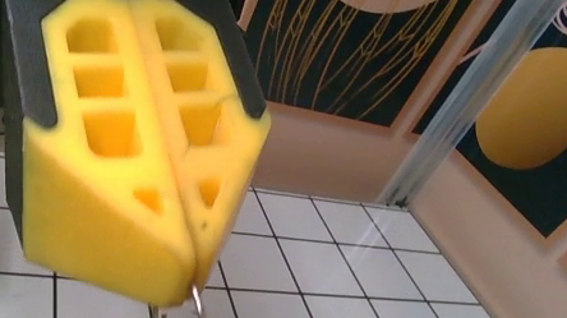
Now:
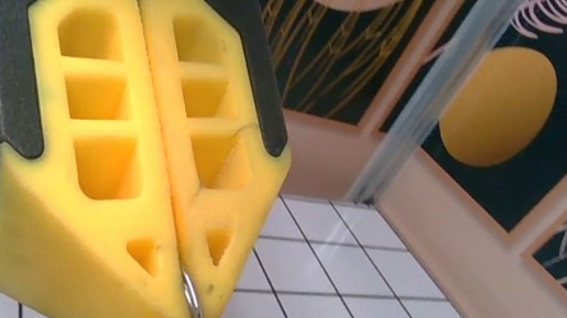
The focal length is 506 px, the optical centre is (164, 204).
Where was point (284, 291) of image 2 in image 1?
[311, 293]
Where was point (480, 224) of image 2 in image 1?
[516, 228]
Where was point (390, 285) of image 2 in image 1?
[420, 289]
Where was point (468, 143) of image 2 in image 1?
[505, 145]
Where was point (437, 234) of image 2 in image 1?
[471, 237]
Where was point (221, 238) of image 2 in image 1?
moved
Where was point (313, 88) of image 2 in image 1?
[344, 90]
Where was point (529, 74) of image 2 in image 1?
out of view
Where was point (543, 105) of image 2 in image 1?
out of view
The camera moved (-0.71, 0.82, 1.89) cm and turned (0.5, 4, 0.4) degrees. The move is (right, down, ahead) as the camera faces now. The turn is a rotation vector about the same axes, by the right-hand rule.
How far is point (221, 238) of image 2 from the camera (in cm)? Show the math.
Same point in image 1: it moved, so can't triangulate
Estimated depth ≈ 8.2 cm
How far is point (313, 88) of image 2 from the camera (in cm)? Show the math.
Same point in image 1: (344, 90)
Lens distortion: small
With the camera's turn undone = (344, 90) rotated by (-0.5, -4, -0.4) degrees = (304, 96)
Shift in x = 304 - 313 = -9 px, too small to triangulate
Estimated depth ≈ 77.7 cm
